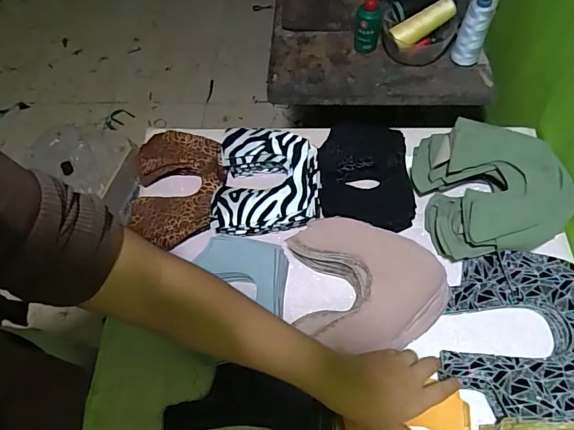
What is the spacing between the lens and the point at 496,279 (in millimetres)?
520

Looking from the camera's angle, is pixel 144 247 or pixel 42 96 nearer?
pixel 144 247

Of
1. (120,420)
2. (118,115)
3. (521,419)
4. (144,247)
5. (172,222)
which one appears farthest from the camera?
(118,115)

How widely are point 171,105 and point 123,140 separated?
1.962 feet

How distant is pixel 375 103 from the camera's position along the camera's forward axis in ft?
2.39

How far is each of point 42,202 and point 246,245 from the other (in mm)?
306

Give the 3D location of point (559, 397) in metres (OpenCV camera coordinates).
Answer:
(0.288, 0.193, 0.443)

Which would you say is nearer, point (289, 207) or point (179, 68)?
point (289, 207)

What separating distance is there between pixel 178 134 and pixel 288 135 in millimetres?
170

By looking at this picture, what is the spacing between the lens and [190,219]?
58.4 centimetres

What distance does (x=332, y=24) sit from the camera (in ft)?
2.58

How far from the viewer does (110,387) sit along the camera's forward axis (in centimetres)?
49.4

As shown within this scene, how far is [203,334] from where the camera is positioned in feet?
1.18

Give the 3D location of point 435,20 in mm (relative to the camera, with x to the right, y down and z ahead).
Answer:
(247, -324, 697)

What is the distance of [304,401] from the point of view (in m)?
0.47

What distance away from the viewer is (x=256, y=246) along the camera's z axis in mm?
551

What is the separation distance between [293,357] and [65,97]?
1.73m

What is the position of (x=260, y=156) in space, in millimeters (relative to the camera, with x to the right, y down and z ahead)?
(-39, -84, 604)

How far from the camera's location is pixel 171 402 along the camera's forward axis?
490 mm

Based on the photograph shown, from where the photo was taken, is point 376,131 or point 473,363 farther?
point 376,131

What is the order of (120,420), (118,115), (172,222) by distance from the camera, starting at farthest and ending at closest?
1. (118,115)
2. (172,222)
3. (120,420)

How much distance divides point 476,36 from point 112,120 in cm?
139.6

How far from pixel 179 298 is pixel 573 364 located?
42.6cm
